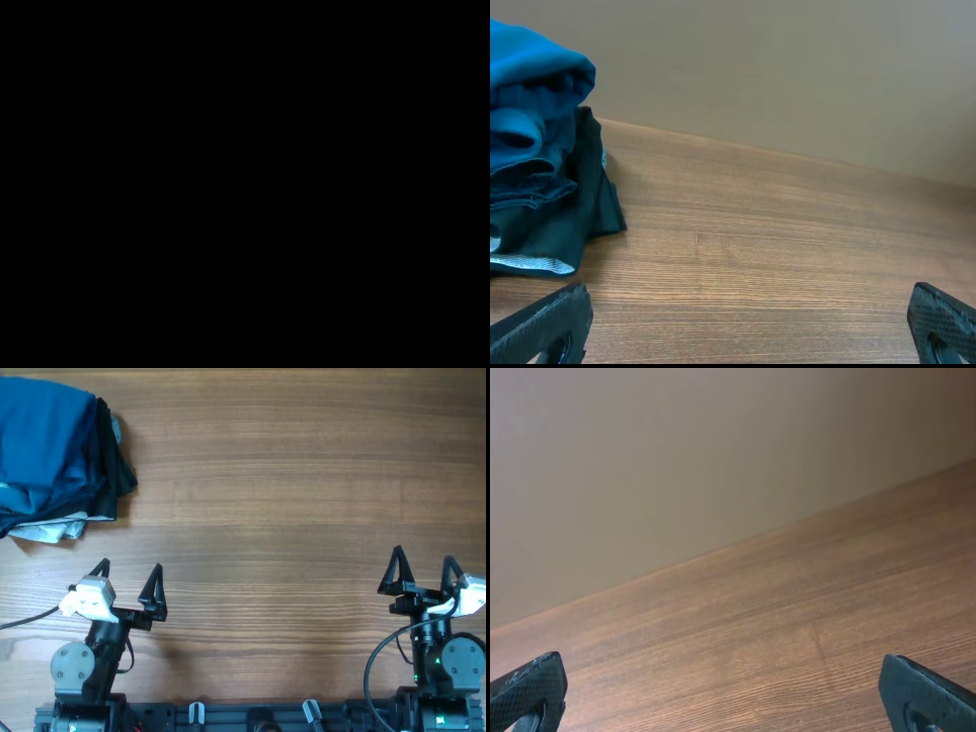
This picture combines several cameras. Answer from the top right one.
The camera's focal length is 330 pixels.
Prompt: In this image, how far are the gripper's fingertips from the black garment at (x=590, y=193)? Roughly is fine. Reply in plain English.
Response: Straight-line range from the fingertips to the black garment at (x=590, y=193): 248 millimeters.

